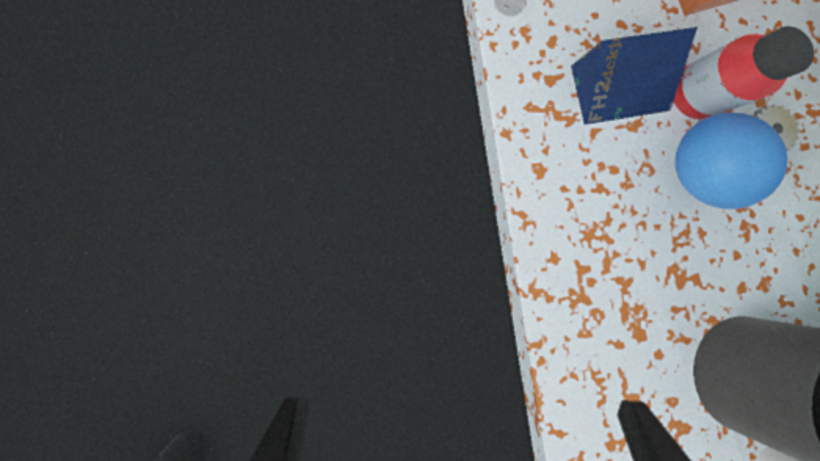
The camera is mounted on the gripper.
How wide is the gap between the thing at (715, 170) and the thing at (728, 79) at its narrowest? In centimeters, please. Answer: 0.4
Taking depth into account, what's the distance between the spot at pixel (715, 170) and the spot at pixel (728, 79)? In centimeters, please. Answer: 6.0
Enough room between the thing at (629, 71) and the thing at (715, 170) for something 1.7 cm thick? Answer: yes
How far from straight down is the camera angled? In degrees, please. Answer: 8
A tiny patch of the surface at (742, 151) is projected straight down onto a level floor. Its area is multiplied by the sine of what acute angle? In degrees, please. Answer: 66
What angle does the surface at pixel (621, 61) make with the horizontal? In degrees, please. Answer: 47
